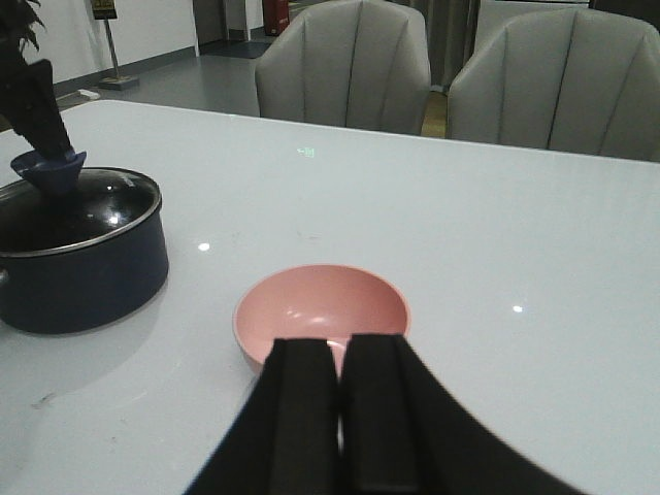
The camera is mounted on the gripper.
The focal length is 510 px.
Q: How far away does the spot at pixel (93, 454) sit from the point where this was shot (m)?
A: around 0.348 m
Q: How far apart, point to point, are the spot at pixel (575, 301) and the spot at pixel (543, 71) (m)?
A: around 0.850 m
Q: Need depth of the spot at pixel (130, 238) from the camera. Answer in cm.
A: around 43.7 cm
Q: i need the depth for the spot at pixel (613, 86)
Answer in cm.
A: around 110.1 cm
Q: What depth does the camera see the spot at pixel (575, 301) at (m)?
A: around 0.488 m
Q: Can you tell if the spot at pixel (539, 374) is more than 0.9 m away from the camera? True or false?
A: false
